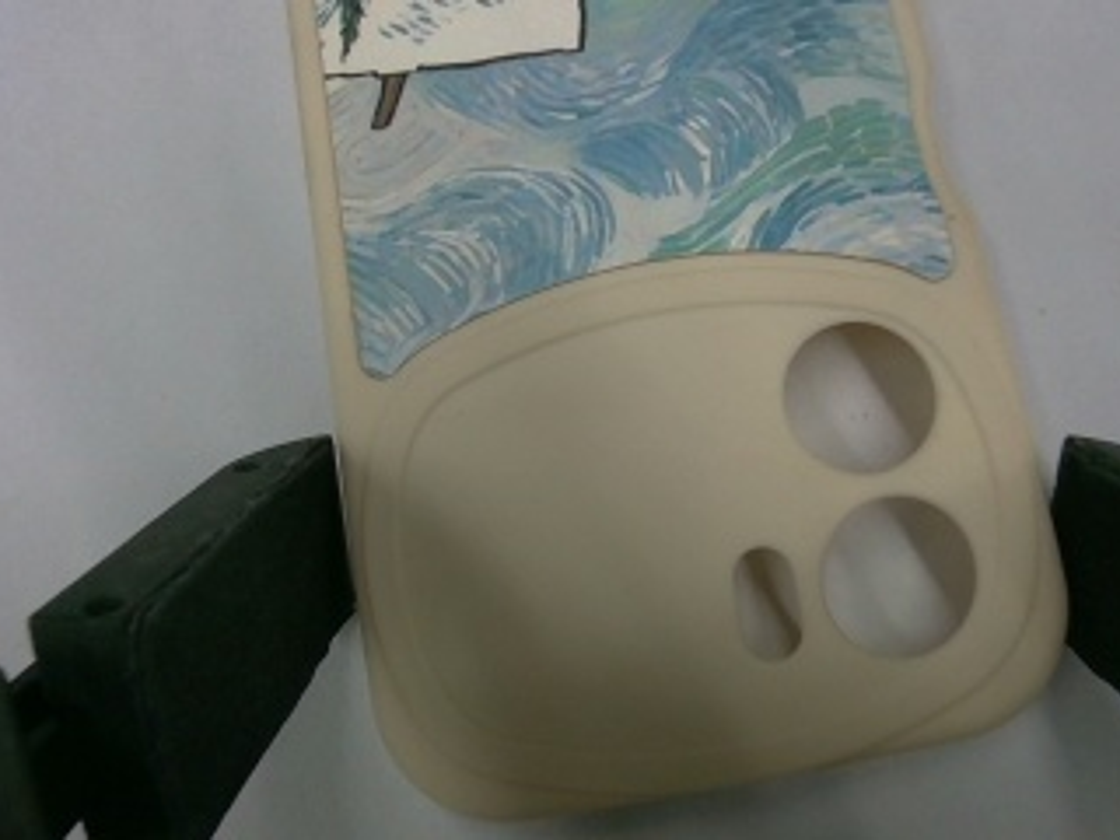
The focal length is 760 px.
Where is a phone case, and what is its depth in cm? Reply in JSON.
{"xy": [670, 526], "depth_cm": 9.0}
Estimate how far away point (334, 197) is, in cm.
10.0
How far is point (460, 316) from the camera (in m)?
0.095
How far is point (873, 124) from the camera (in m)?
0.097
